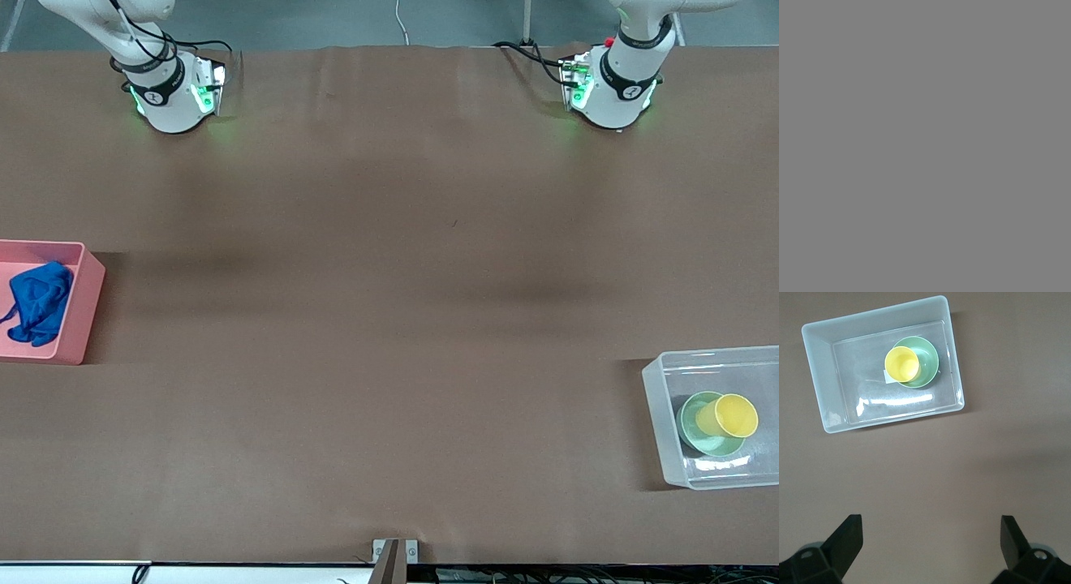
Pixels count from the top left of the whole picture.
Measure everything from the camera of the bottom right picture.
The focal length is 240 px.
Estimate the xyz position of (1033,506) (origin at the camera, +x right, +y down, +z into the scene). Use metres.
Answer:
(0.289, 0.183, 0.601)

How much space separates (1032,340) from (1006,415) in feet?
0.637

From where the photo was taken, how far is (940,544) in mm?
646

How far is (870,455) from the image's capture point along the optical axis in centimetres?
64.5

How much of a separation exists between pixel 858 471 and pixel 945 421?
27.2cm

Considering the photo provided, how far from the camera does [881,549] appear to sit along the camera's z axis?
669 mm

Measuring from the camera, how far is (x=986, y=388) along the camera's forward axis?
58.8 cm

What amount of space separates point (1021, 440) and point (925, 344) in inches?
13.52

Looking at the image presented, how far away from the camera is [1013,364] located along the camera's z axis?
0.573 m

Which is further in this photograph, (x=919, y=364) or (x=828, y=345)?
(x=828, y=345)

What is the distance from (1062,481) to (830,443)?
626 millimetres

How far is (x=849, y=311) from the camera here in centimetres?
61.5

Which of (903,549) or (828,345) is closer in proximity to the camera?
(828,345)

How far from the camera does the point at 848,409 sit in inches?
25.25

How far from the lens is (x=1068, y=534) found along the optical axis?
596 millimetres

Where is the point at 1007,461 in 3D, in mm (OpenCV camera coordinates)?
(215, 61, 598)

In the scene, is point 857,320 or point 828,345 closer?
point 857,320
